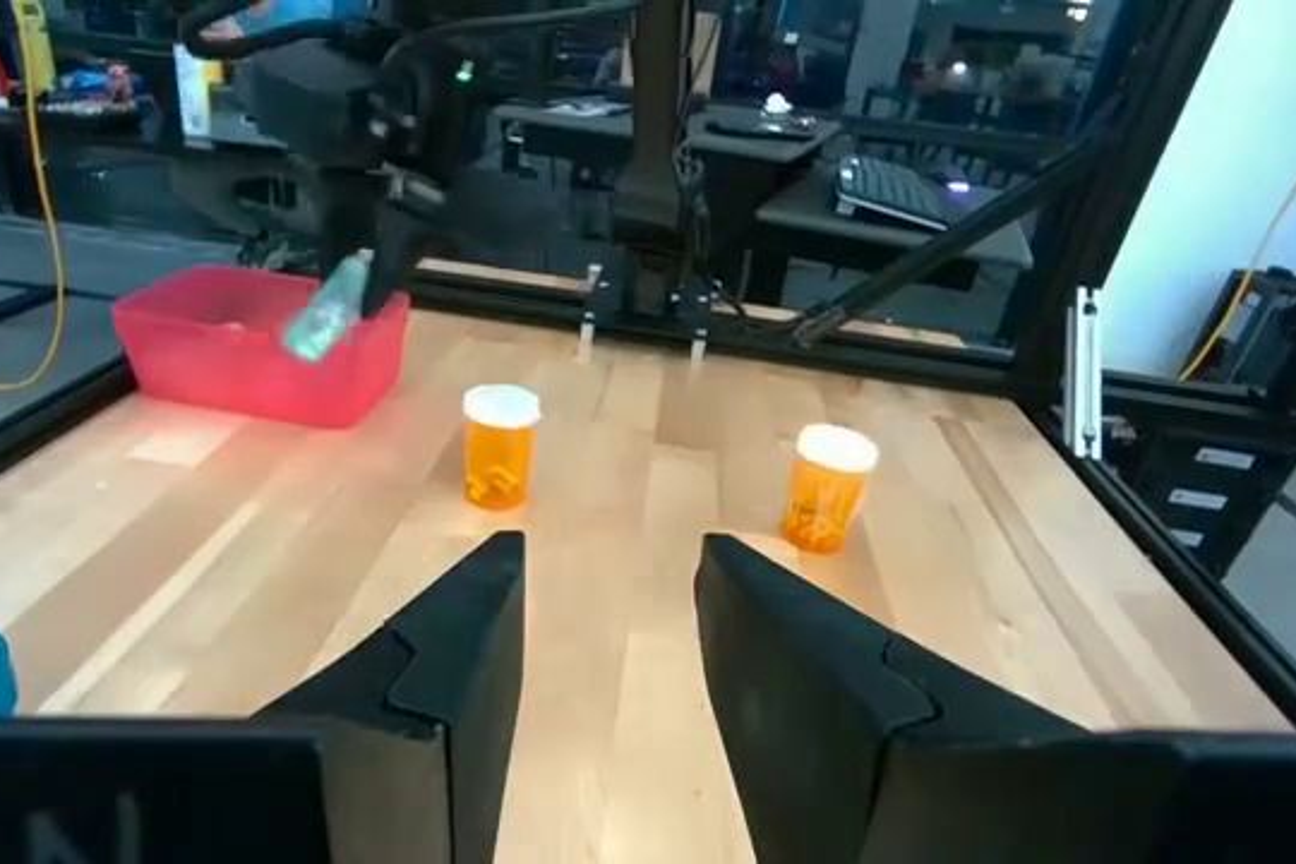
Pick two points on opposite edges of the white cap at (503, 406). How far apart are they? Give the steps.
Physical size ≈ 4.4 cm
Edge pixels: (464, 406), (538, 406)
Size in pixels = 538 − 464 = 74 px
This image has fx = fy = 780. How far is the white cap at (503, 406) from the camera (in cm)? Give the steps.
Depth = focal length × physical size ÷ size in pixels = 780 × 4.4 ÷ 74 = 46.4 cm
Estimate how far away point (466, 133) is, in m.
0.380
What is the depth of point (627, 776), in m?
0.317
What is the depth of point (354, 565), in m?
0.422
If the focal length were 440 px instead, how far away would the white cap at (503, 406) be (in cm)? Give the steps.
Depth = focal length × physical size ÷ size in pixels = 440 × 4.4 ÷ 74 = 26.2 cm
